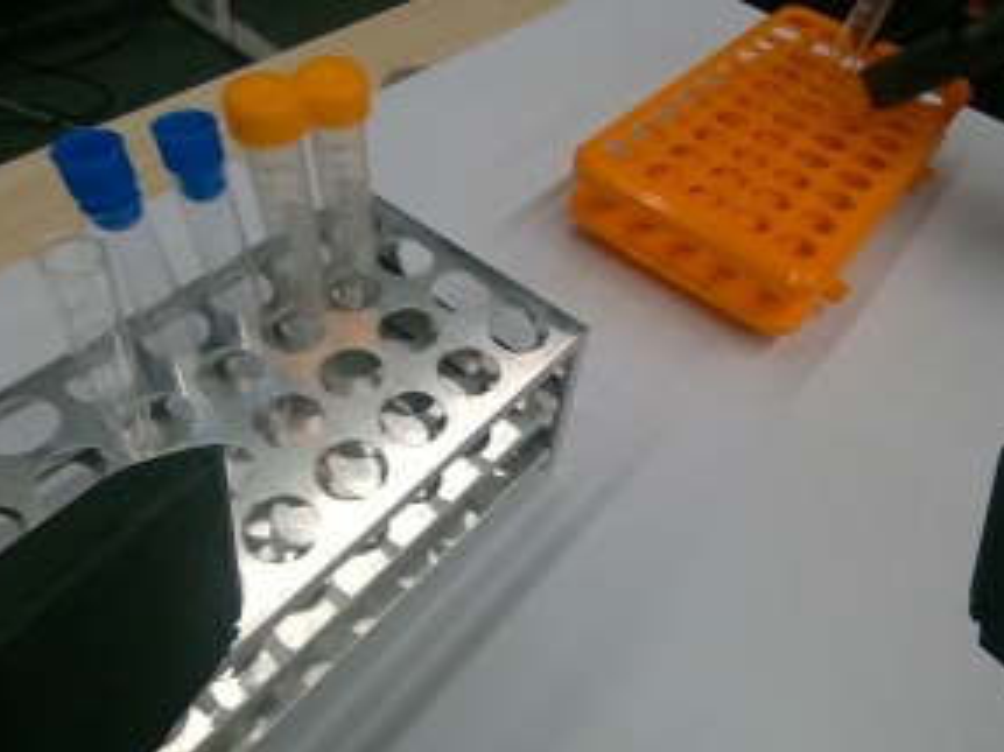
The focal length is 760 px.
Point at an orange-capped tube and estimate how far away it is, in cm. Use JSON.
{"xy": [330, 78], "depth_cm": 20.8}
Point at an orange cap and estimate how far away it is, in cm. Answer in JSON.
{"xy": [264, 96], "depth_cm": 19.7}
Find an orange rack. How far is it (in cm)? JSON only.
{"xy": [750, 173], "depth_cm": 34.9}
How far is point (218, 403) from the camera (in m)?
0.20
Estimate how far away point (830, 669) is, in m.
0.26
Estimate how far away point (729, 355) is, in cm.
34.3
